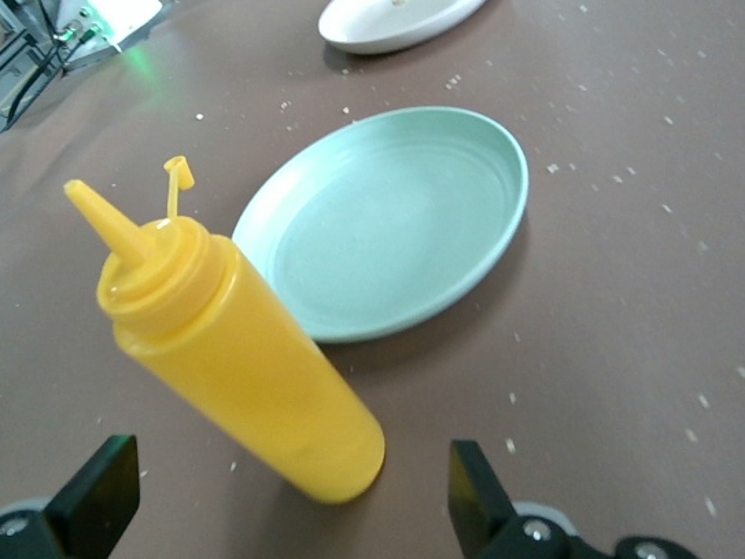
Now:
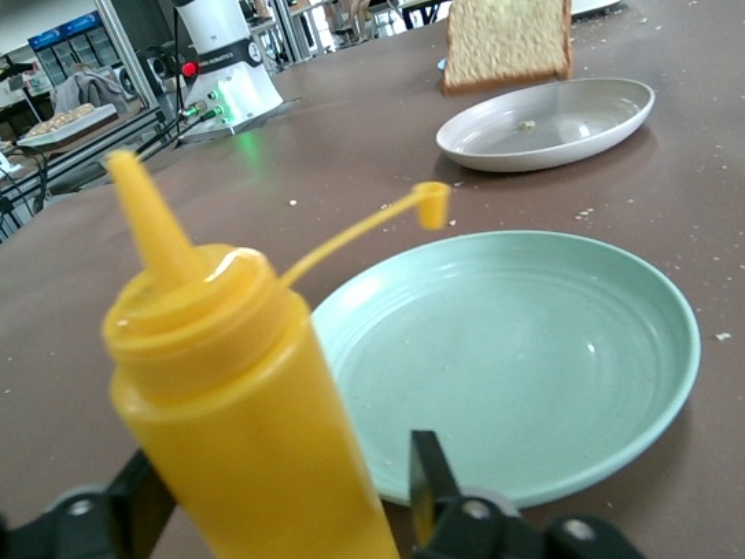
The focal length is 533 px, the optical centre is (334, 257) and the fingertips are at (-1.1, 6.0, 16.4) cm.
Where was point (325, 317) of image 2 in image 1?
[253, 217]
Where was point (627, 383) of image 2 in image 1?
[485, 218]
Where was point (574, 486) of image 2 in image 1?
[446, 300]
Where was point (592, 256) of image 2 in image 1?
[455, 122]
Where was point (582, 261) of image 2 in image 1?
[449, 128]
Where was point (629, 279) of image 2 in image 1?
[483, 137]
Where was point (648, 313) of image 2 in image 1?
[497, 161]
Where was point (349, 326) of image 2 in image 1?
[274, 221]
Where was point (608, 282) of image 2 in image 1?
[469, 141]
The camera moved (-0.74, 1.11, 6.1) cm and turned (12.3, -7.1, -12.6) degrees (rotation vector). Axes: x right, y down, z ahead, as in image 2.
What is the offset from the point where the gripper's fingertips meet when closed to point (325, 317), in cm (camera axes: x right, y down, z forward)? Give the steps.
Match in image 1: (253, 217)
Lens distortion: small
With the camera's turn undone = (253, 217) rotated by (-12.3, 7.1, 12.6) degrees = (317, 322)
Disparity in x = 317 - 325 = -8 px, too small to triangulate
Depth ≈ 32.7 cm
Right of the camera = (x - centre x) * depth / focal length = (325 - 334) * 32.7 / 533 = -0.6 cm
Down from the camera = (y - centre y) * depth / focal length = (317 - 257) * 32.7 / 533 = 3.7 cm
From the fingertips = (right, down, depth) - fingertips = (-0.6, 3.7, 32.7) - (-1.1, 6.0, 16.4) = (0.5, -2.3, 16.3) cm
Is that point where the fingertips would close? no
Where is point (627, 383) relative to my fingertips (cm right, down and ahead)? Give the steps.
Match in image 1: (485, 218)
Lens distortion: small
With the camera's turn undone = (485, 218) rotated by (-12.3, 7.1, 12.6) degrees = (554, 377)
Disparity in x = 554 - 627 = -73 px
Pixels from centre = 554 - 334 = 220 px
Depth = (focal length * move right - pixels from centre * move ahead) / disparity = (533 * (-0.74) - 220 * 6.1) / (-73) = (-394.42 - 1342) / (-73) = -1736.42 / (-73) = 23.8 cm
Right of the camera ≈ 13.3 cm
Down from the camera ≈ 5.7 cm
From the fingertips = (right, down, depth) - fingertips = (13.3, 5.7, 23.8) - (-1.1, 6.0, 16.4) = (14.4, -0.3, 7.4) cm
Is that point where the fingertips would close? no
